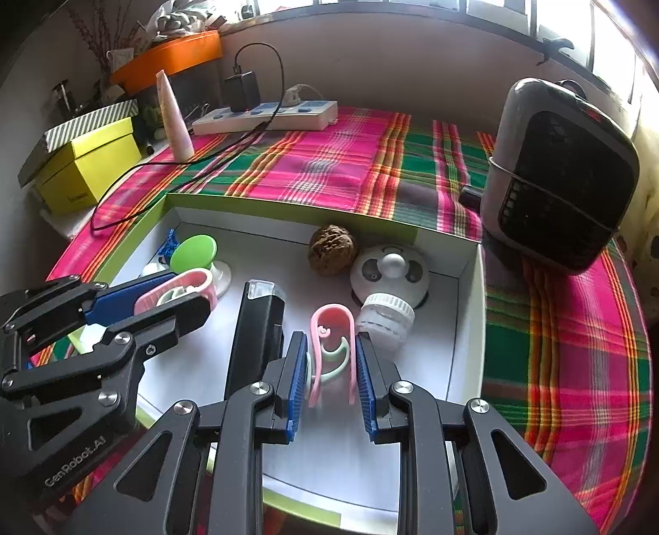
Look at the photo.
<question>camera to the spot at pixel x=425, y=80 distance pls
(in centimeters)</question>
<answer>33.0</answer>
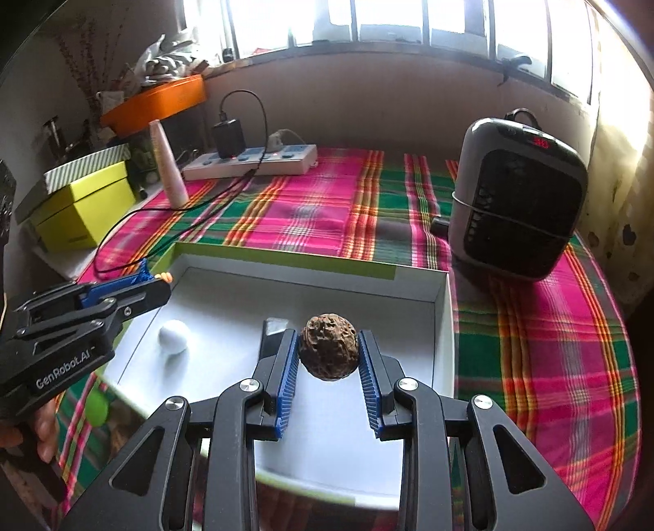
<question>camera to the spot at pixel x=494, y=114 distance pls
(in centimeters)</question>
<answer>33.3</answer>
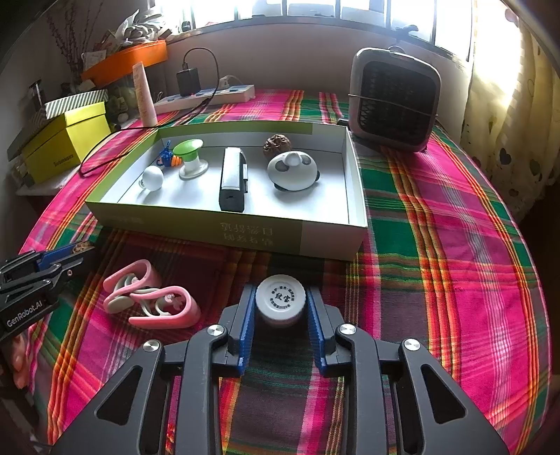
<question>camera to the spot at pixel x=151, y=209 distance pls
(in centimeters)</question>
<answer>13.1</answer>
